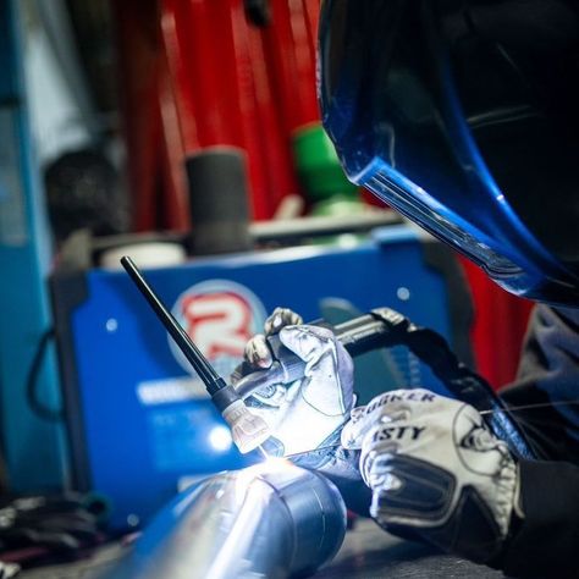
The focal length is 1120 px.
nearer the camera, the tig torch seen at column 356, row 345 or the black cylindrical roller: the tig torch
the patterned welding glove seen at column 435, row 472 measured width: 0.13 meters
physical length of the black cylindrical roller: 0.13 meters
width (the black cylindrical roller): 0.08 meters
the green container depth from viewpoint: 1.81 meters
